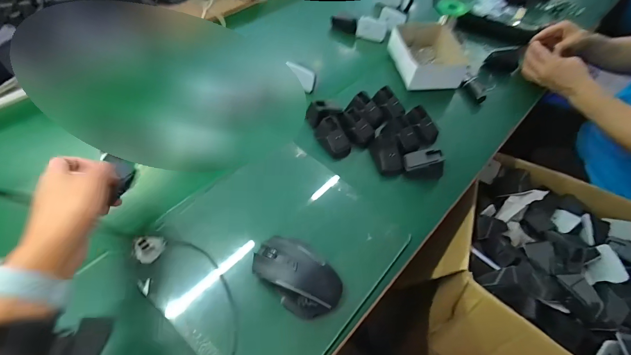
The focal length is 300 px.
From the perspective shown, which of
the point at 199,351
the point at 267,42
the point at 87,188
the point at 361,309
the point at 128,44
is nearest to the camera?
the point at 87,188

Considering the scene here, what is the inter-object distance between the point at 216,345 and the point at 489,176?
0.655 meters

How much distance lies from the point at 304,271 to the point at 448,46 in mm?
567

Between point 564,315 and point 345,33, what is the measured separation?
0.700 meters

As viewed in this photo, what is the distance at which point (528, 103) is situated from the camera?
2.083 ft

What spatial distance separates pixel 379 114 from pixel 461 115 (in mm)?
195

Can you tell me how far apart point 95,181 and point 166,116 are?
10.19 inches

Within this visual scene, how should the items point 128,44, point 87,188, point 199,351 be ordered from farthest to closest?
point 128,44 → point 199,351 → point 87,188

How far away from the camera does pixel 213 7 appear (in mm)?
745

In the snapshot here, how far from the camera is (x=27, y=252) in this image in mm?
259

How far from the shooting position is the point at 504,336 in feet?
1.440

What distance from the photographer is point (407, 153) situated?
520 millimetres

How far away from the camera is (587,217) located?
1.917 ft

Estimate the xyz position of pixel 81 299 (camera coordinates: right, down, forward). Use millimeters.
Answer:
(-312, 162, 402)

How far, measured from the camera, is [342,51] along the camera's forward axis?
73.8 cm

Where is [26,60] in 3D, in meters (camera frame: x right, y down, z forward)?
(-0.461, -0.186, 0.483)

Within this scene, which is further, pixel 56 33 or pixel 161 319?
pixel 56 33

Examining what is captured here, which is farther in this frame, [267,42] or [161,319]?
[267,42]

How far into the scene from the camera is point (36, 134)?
55.8 centimetres

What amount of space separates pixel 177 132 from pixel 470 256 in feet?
1.767

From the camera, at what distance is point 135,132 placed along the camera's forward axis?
50.1 centimetres

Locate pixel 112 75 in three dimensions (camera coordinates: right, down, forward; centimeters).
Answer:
(-38.6, -19.5, 57.5)
